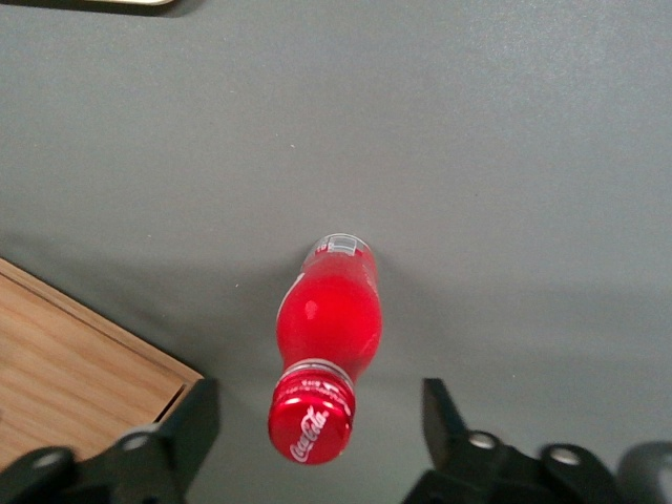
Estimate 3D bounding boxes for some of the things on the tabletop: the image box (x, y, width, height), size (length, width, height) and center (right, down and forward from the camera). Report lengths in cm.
1. red coca-cola bottle: [268, 234, 114, 230], [4.6, 3.8, 18.2], [-0.1, 2.4, 21.0] cm

